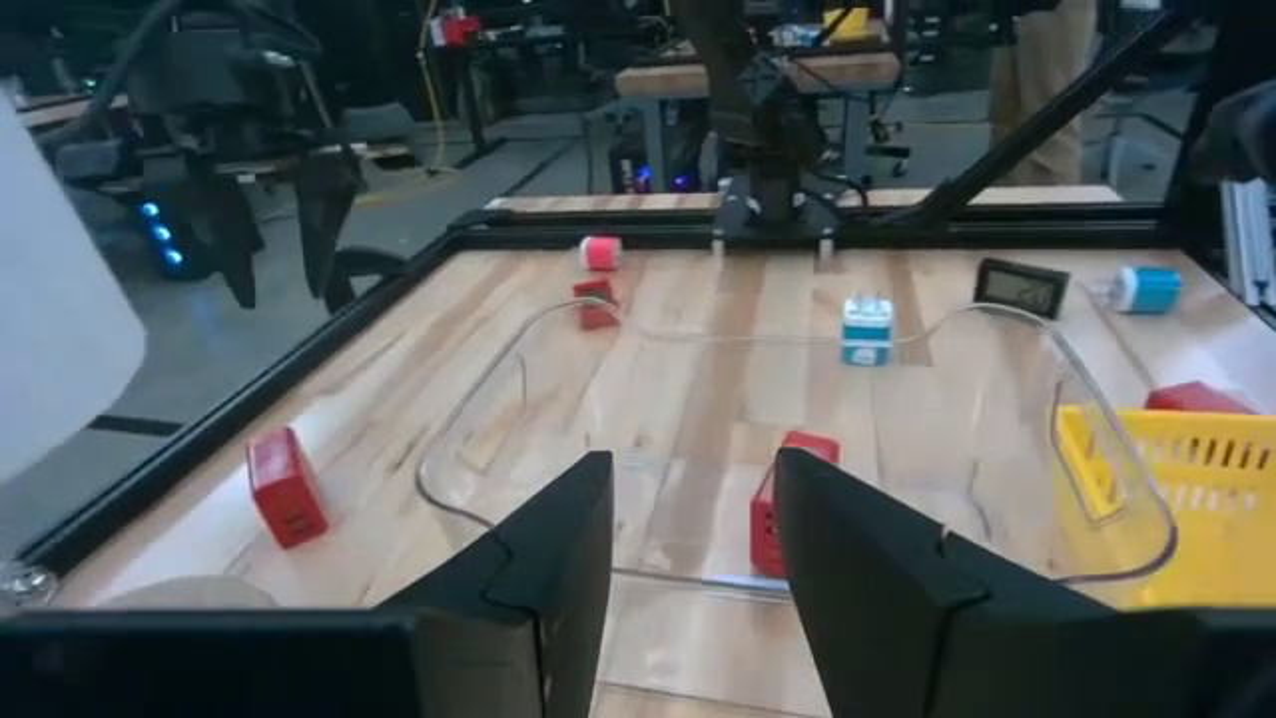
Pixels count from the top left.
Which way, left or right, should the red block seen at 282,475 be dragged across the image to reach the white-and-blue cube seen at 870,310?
right
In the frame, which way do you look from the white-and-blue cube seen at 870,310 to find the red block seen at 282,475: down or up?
down
